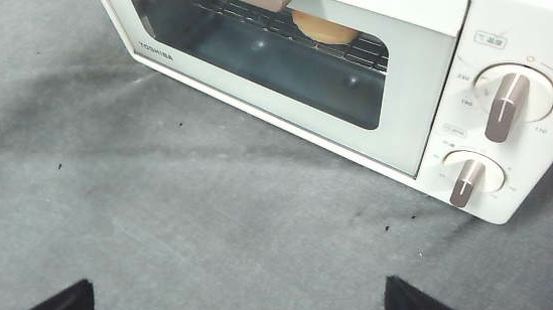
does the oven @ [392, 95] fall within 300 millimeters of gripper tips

Yes

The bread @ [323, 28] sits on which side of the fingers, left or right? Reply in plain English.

My answer: right.

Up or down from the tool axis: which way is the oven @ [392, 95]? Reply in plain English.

The gripper should go up.

